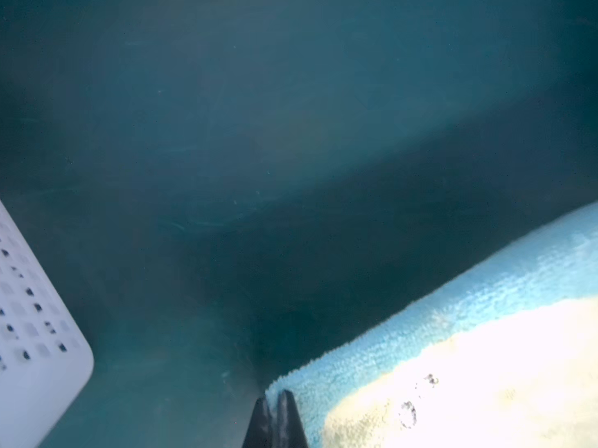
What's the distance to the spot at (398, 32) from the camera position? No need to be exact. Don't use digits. nineteen centimetres
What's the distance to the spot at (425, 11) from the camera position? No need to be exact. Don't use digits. nineteen centimetres
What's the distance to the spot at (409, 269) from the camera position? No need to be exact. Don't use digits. seventeen centimetres
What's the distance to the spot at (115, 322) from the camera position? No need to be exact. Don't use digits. sixteen centimetres
